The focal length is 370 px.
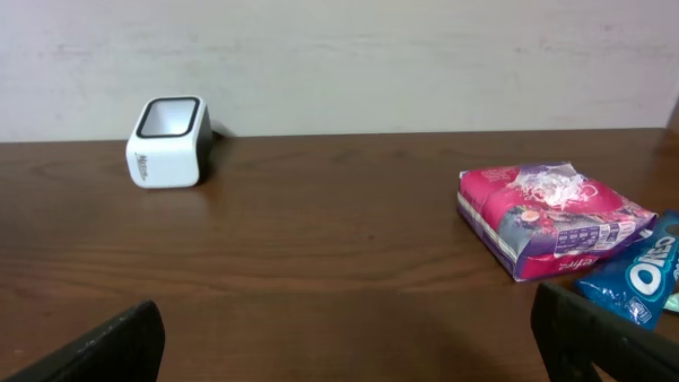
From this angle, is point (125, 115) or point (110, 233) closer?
point (110, 233)

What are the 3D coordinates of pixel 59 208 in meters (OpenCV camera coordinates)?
(-0.340, 0.021, 0.439)

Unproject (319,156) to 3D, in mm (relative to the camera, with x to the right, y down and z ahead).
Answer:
(-30, -52, 551)

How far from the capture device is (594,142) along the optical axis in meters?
0.58

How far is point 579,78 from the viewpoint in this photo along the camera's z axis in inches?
22.86

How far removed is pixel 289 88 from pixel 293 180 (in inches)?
6.37

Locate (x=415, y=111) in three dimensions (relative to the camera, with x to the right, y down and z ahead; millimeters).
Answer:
(123, -130, 597)

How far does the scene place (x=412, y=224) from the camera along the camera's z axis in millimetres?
406

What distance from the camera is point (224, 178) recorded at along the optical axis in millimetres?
499

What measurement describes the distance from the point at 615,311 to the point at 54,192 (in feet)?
2.01

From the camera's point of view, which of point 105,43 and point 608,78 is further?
point 608,78

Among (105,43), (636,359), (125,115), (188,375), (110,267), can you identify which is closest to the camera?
(636,359)

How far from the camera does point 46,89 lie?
55.6 centimetres

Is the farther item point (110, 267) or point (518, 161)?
point (518, 161)

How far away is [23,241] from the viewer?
0.39m

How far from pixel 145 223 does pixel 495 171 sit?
15.34 inches

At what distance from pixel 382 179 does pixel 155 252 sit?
0.933ft

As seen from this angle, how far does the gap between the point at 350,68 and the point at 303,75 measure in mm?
72

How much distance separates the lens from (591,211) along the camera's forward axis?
0.32 m

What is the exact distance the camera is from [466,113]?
60.4 cm

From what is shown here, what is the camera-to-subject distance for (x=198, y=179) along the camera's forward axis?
464 mm

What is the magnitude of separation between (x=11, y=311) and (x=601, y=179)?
2.174 feet

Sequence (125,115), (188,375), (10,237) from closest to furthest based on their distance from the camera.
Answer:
(188,375)
(10,237)
(125,115)
